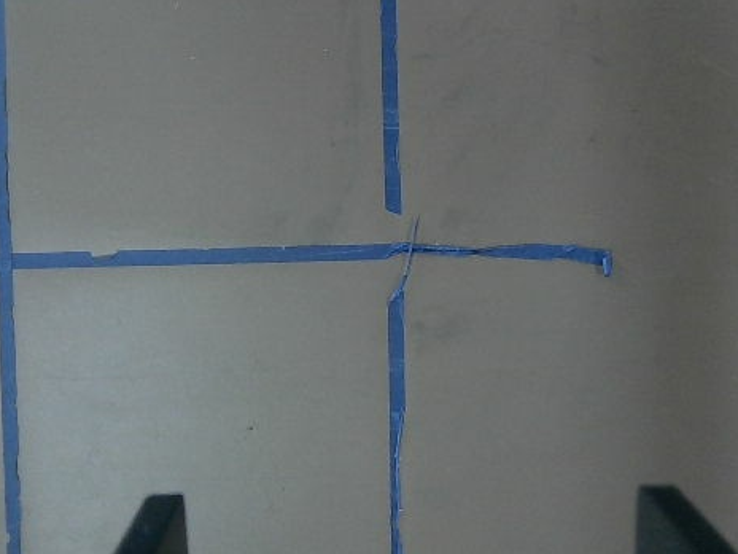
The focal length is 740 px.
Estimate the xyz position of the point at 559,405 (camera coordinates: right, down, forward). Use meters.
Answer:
(0.120, 0.080, 0.473)

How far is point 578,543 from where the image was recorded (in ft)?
1.580

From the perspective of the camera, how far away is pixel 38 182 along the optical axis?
0.453 metres

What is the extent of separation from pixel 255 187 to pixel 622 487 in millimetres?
300

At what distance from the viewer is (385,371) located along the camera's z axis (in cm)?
46.9

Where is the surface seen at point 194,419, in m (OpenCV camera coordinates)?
(-0.110, 0.090, 0.468)

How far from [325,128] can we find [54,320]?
0.683 feet

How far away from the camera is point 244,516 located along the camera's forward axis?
18.69 inches

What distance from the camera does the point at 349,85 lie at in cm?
45.2

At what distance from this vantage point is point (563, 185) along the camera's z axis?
0.460 m

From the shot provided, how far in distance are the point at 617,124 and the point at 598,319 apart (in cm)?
12.1

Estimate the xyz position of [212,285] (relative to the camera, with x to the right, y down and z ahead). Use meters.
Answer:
(-0.098, 0.005, 0.461)

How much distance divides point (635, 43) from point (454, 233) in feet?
0.529

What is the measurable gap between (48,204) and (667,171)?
0.386m

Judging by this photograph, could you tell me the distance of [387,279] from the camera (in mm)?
463

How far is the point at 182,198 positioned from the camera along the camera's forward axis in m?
0.456

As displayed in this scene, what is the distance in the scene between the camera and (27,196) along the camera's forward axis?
0.453 m

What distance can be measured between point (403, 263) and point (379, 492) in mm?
146
